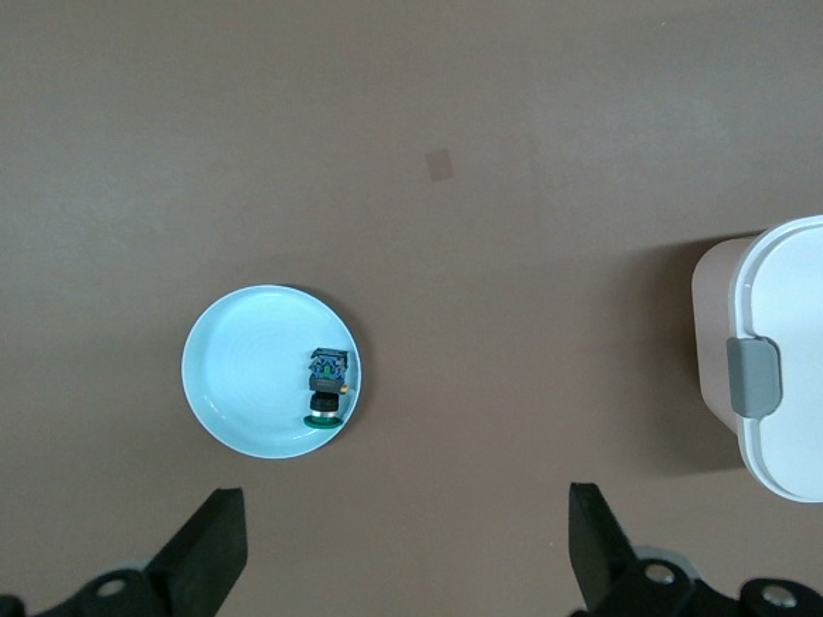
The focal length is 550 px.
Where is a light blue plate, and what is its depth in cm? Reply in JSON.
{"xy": [247, 355], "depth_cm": 58.0}
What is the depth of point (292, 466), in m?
0.598
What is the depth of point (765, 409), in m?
0.434
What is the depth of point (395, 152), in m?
0.559
